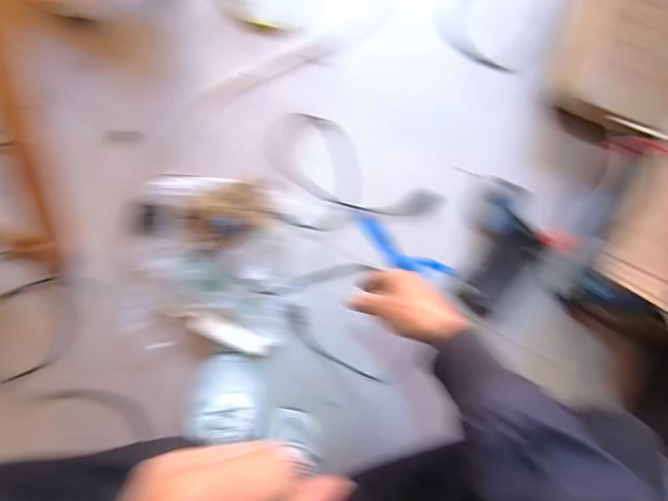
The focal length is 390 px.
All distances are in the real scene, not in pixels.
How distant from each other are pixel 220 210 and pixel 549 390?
688 mm

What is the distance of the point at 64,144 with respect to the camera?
0.554 meters

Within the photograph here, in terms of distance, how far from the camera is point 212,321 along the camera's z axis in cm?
60.4

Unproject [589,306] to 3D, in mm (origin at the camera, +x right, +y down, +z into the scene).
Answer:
(498, 111, 807)

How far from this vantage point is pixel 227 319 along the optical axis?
1.992 ft

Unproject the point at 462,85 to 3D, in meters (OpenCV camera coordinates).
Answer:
(0.232, -0.301, 0.731)

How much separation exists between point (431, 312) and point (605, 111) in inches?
20.49

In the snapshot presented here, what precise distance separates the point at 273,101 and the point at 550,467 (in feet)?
1.986

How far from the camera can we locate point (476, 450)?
340mm

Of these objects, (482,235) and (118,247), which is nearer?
(118,247)

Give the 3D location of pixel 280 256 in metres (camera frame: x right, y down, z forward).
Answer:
(-0.091, 0.010, 0.641)

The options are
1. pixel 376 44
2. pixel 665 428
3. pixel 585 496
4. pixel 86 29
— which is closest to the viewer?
pixel 585 496

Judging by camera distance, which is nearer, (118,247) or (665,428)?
(118,247)

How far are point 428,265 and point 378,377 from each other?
22.3 centimetres

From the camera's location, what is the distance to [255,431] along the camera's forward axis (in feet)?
2.078

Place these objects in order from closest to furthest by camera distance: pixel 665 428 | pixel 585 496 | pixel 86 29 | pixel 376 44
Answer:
1. pixel 585 496
2. pixel 86 29
3. pixel 376 44
4. pixel 665 428

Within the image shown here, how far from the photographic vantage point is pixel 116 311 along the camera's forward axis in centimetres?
59.8

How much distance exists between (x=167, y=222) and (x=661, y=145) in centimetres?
75.7

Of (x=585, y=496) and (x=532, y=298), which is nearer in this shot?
(x=585, y=496)

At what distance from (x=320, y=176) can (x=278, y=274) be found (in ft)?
0.600

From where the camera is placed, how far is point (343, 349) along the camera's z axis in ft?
2.306

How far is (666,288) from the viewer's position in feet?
1.990

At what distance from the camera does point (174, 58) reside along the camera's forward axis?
2.014ft
